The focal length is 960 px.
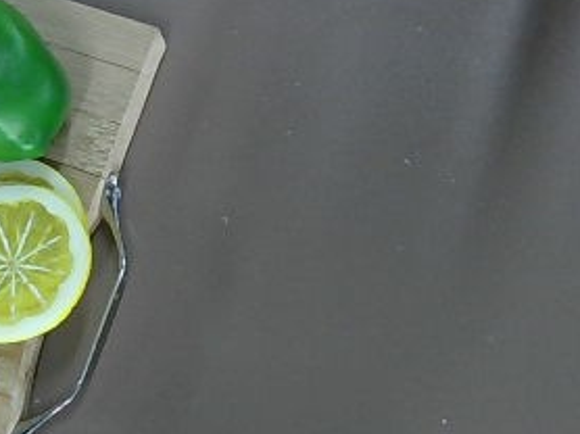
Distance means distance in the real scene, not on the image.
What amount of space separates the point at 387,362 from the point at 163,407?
0.286ft

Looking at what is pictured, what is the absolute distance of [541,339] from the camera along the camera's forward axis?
0.368 m

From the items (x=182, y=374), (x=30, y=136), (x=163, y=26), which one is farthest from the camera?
(x=163, y=26)

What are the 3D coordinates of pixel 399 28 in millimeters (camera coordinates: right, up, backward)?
(45, 77, -394)

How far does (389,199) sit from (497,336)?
0.068 meters

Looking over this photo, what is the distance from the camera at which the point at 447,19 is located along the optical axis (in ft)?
1.292

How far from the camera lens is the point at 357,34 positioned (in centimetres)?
39.4

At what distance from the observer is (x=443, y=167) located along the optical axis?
0.382 m

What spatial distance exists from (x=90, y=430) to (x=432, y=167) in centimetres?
16.7

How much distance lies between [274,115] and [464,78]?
0.078 meters

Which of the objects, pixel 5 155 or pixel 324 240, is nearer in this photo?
pixel 5 155

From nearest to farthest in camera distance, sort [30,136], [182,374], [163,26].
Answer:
[30,136] → [182,374] → [163,26]

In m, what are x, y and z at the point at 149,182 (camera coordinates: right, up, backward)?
(-0.056, 0.014, -0.385)

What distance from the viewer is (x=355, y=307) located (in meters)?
0.372

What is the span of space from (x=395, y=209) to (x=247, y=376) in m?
0.087

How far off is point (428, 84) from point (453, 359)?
110 mm

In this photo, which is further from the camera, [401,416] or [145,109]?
[145,109]

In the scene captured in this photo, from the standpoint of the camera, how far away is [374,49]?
15.46 inches

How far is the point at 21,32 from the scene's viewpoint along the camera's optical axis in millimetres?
343

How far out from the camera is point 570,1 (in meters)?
0.394

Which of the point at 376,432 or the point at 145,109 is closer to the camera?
the point at 376,432

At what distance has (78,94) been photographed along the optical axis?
0.379 meters

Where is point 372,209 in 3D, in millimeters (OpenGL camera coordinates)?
(32, 3, -380)
